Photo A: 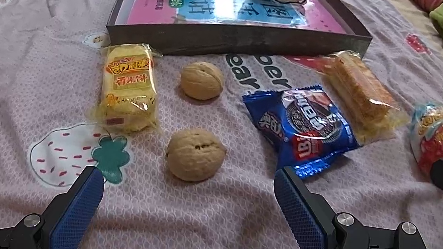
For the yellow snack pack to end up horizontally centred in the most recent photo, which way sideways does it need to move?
Right.
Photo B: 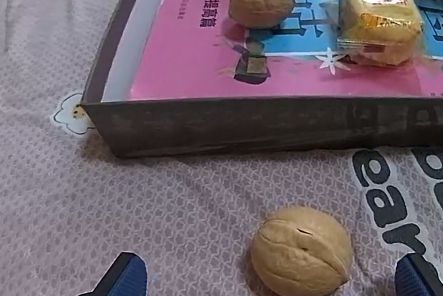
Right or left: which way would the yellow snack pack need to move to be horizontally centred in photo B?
Left.
